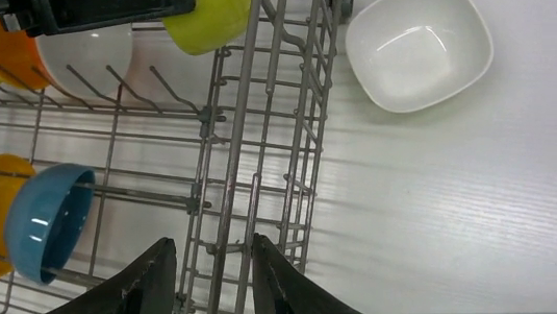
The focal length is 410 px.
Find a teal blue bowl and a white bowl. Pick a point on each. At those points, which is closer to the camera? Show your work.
Teal blue bowl: at (49, 212), depth ≈ 33.1 cm
White bowl: at (419, 45), depth ≈ 36.7 cm
Comparison: 33.1 < 36.7
Closer: teal blue bowl
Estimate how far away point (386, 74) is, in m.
0.376
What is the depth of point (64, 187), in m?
0.344
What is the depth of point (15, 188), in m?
0.427
